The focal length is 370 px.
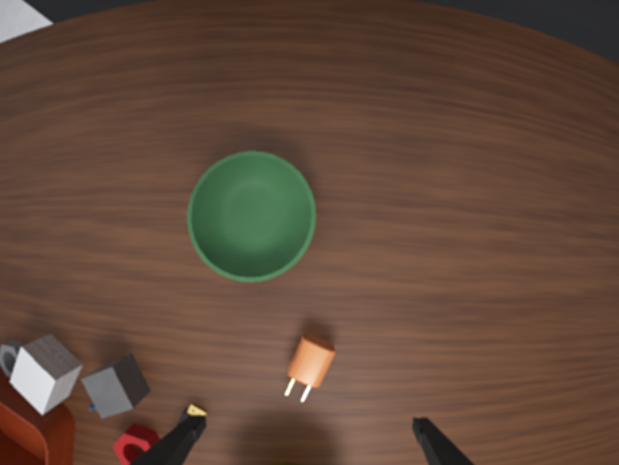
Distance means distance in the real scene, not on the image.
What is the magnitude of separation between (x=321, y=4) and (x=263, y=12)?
0.047 meters

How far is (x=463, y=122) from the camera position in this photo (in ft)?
0.871

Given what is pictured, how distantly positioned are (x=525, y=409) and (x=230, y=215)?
30.1cm

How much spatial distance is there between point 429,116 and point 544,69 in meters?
0.133

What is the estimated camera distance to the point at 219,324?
266 mm

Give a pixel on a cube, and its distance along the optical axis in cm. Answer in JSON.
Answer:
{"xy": [44, 372], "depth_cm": 22.5}

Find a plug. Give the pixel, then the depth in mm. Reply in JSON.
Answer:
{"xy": [310, 362], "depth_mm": 244}

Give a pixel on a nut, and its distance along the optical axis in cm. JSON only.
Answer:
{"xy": [138, 437], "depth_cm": 24.8}

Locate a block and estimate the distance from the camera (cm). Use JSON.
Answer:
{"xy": [116, 386], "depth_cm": 23.2}

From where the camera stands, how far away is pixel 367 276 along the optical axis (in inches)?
10.45

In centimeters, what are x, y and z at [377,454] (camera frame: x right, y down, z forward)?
(5.6, 18.4, 26.4)

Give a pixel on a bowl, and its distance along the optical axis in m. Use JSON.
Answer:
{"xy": [251, 217], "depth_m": 0.263}

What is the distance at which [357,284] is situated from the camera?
0.265 m

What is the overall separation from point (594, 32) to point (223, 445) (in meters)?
0.677

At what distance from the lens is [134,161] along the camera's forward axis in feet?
0.880

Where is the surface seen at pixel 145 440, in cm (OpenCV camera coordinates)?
(-13.7, 16.5, 24.8)

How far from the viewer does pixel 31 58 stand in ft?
0.889

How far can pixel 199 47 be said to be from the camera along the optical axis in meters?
0.268

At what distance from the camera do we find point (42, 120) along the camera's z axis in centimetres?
27.0
